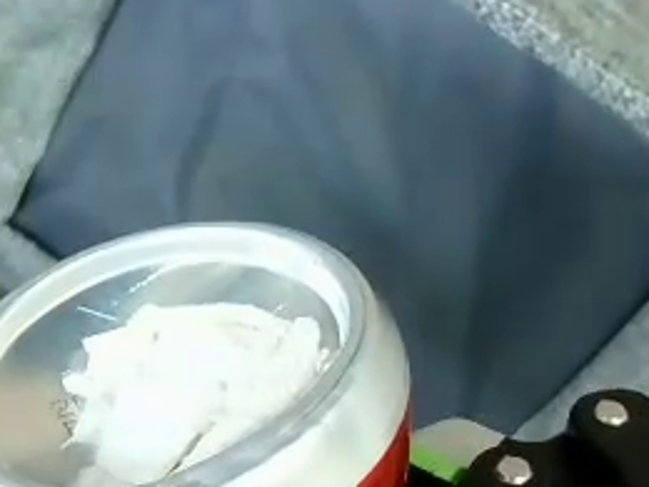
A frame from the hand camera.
> I'd like to know the distance between the surface at column 320, row 161 and the surface at column 133, row 161.
6.7 cm.
> I'd like to know the distance between the surface at column 11, row 245 and the surface at column 93, row 445.
25.5 cm.
> I'd like to know the distance between the surface at column 161, row 273 and the surface at column 288, row 373.
2.4 cm.
> i need the depth for the surface at column 288, row 373
10.2 cm.
> quick check: the surface at column 320, row 161 or the surface at column 93, row 445 closer to cam?
The surface at column 93, row 445.
> What's the depth to the surface at column 11, row 245?
33.7 cm.
